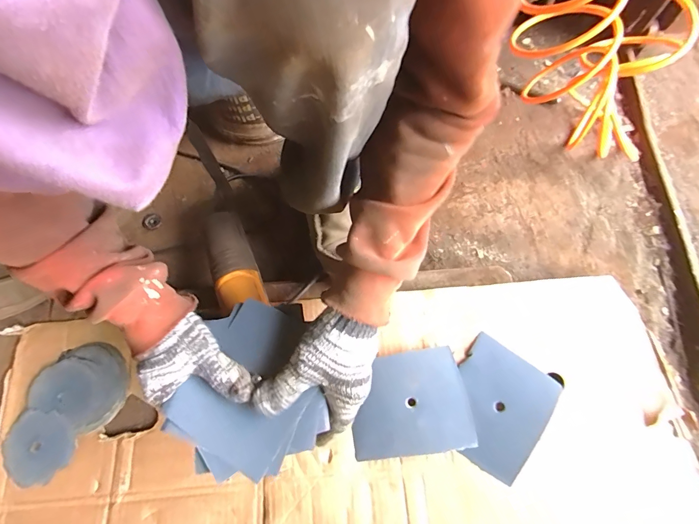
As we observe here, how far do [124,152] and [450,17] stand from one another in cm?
18.6

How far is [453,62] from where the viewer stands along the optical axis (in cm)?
21.8

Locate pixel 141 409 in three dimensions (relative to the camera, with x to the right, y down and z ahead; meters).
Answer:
(-0.263, 0.186, 0.443)

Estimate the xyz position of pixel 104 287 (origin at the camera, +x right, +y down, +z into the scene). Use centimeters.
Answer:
(-21.7, 2.3, 31.0)

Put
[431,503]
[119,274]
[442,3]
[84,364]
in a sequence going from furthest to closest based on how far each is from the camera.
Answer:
[84,364]
[431,503]
[119,274]
[442,3]

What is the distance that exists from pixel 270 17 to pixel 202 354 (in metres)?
0.30

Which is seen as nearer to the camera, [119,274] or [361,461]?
[119,274]

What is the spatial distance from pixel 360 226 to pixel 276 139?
37.8cm

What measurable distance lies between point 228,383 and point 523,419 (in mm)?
338

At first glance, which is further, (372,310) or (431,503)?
(431,503)

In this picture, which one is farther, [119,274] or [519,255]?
[519,255]

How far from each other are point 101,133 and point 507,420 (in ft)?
1.53

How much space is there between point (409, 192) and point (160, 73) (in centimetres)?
19.7

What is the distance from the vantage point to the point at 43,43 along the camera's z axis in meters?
0.11

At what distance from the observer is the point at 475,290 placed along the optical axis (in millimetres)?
484

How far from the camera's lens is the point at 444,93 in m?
0.24

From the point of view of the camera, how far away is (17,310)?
46.2 centimetres

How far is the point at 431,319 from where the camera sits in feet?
1.53

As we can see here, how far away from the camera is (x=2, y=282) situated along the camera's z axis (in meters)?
0.45

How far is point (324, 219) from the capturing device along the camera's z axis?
0.48 metres

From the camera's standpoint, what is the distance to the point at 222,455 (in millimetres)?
325

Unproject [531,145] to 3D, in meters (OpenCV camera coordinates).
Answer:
(0.306, -0.196, 0.590)

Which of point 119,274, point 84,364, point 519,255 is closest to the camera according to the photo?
point 119,274
